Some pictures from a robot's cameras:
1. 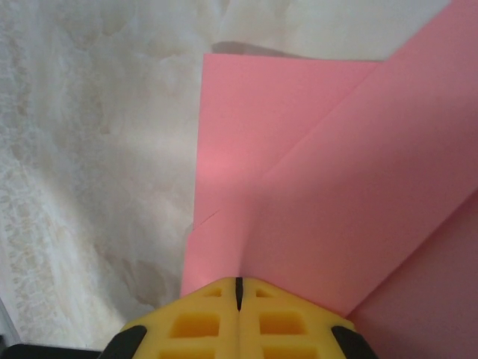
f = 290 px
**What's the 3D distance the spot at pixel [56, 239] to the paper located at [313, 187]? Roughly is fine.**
Around 232 mm.

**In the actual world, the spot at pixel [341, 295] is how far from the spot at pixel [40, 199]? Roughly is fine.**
Around 261 mm.

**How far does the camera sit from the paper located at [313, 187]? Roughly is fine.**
Around 72 mm.

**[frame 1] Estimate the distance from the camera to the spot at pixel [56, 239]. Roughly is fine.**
Around 232 mm.

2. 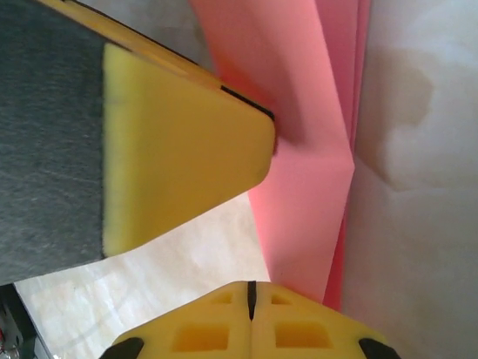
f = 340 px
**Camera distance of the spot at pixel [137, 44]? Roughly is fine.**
Around 70 mm.

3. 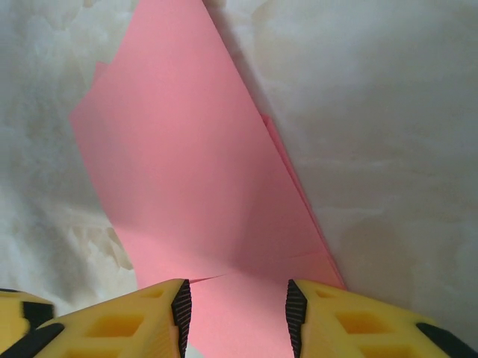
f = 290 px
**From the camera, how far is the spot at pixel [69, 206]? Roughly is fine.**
Around 172 mm.

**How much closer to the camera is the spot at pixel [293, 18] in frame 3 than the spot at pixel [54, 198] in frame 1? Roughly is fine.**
135 mm.

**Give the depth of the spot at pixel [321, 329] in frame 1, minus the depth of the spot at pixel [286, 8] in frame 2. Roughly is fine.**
-21 mm.

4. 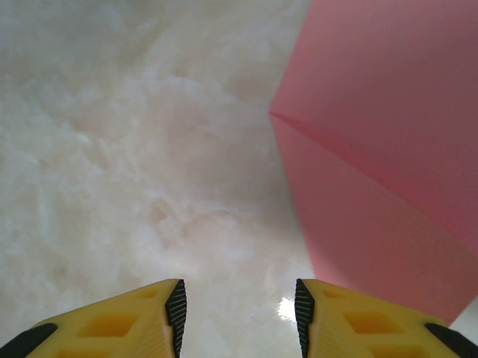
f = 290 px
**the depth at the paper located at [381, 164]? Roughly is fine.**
Around 113 mm.

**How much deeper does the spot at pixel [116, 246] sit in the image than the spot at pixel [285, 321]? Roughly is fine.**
Around 54 mm.

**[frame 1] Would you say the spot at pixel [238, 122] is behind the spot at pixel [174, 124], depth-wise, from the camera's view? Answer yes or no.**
No.

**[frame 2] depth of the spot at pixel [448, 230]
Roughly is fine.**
Around 72 mm.

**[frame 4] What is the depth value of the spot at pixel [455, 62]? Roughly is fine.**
Around 100 mm.

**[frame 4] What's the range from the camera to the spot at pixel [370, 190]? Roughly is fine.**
Around 116 mm.

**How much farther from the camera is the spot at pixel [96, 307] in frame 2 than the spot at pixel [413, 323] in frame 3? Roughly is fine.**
139 mm.

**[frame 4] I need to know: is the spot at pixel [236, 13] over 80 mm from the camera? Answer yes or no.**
Yes.

